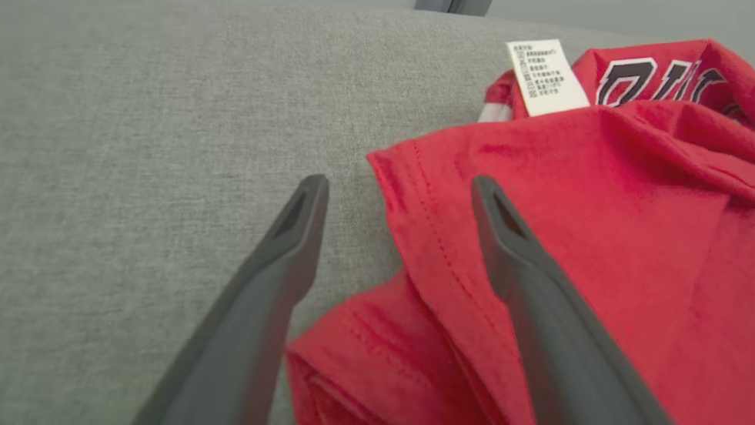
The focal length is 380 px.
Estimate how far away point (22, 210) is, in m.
0.119
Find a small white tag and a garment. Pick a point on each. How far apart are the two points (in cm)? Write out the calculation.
Small white tag: at (551, 88), depth: about 14.2 cm
Garment: at (691, 182), depth: about 15.3 cm
Difference in the image plane: about 7.2 cm
Depth difference = 15.3 - 14.2 = 1.1 cm
Distance = sqrt(difference in the image plane^2 + depth difference^2) = sqrt(7.2^2 + 1.1^2) = 7.3 cm
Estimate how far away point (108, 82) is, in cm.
15.8
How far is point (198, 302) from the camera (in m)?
0.115
